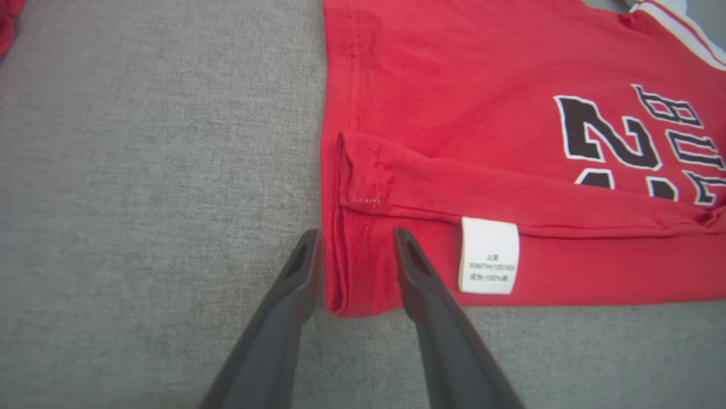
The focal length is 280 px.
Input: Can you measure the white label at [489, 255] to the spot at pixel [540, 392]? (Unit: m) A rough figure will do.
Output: 0.07 meters.
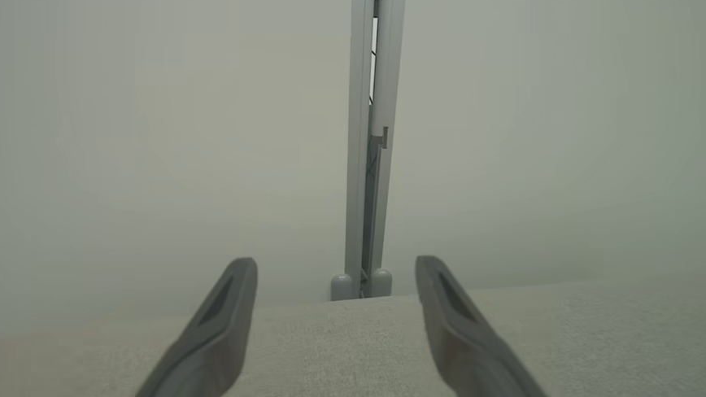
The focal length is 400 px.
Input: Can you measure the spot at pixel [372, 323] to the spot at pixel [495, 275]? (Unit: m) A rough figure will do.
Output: 0.48 meters.
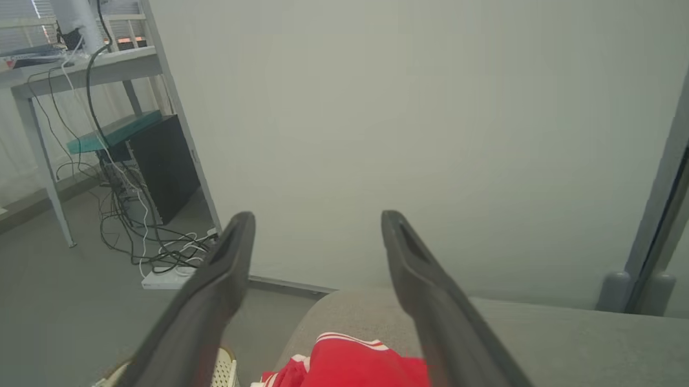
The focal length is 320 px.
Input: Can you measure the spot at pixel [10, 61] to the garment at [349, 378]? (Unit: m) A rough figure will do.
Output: 1.37 meters.
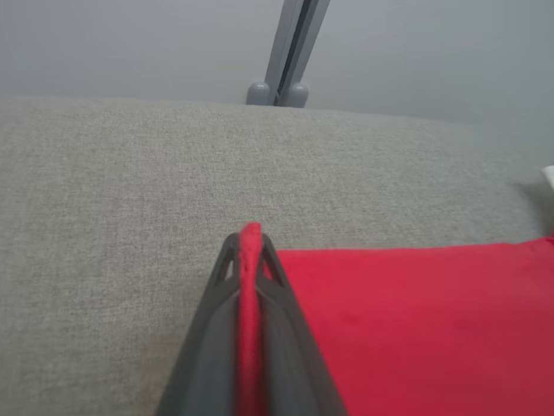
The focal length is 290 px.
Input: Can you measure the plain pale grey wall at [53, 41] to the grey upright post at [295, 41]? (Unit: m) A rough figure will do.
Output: 0.37 meters.
